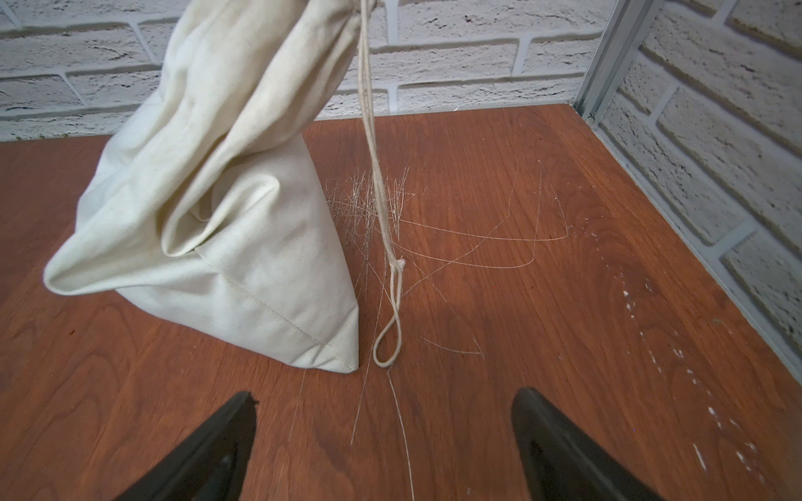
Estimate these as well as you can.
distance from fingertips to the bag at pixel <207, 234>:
107 millimetres.
